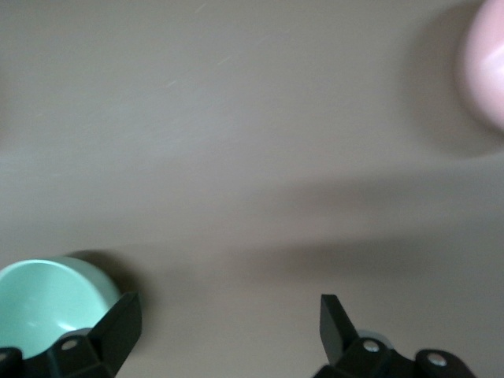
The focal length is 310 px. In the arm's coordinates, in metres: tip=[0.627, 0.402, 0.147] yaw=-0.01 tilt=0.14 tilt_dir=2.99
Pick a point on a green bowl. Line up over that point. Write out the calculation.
Green bowl: at (55, 297)
Going straight down, the gripper lands at: (261, 235)
Gap right in the picture ≈ -0.221 m
Gap up in the picture ≈ -0.069 m
Picture right, in the arm's axes = (cos(yaw), sin(yaw)) = (cos(-0.01), sin(-0.01)) = (1.000, -0.010)
Picture up, in the arm's axes = (-sin(yaw), cos(yaw)) = (0.010, 1.000)
Move = gap right * picture right + gap up * picture up = -0.221 * (1.000, -0.010) + (-0.069) * (0.010, 1.000) = (-0.222, -0.067) m
New position = tip + move = (0.627, 0.402) + (-0.222, -0.067) = (0.405, 0.335) m
Length of the move = sqrt((-0.222)^2 + (-0.067)^2) = 0.232 m
Already lined up (within 0.02 m)? 0.232 >= 0.02, so no
